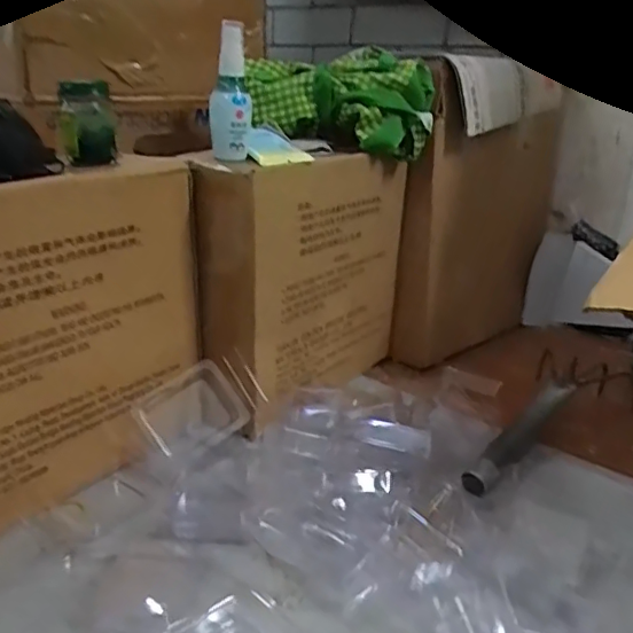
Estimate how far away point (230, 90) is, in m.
0.579
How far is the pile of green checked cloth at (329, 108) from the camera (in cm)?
72.2
